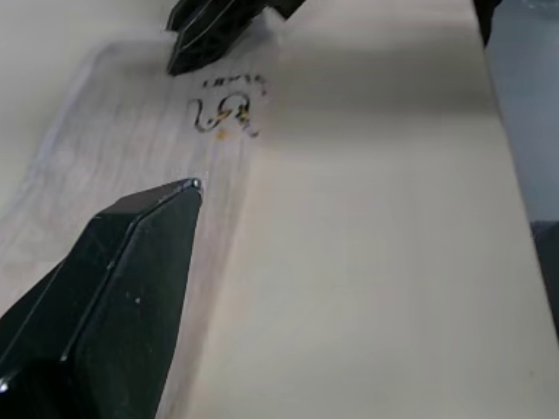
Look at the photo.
Tell me if the spot at pixel <466, 76> is nearer to the camera than 50 cm. Yep.
Tell me if the spot at pixel <210, 85> is nearer to the camera than 60 cm. Yep.
Tell me if the spot at pixel <517, 204> is nearer to the camera than 15 cm. Nope.
Tell me if the spot at pixel <240, 349> is nearer to the camera than 10 cm. Nope.
Tell me if the spot at pixel <335, 54> is nearer to the camera than 50 cm. Yep.
Tell me if the spot at pixel <13, 198> is nearer to the camera than 10 cm. Nope.
Report the depth value at the spot at pixel <360, 163>. (in centimeters) 28.0 cm.
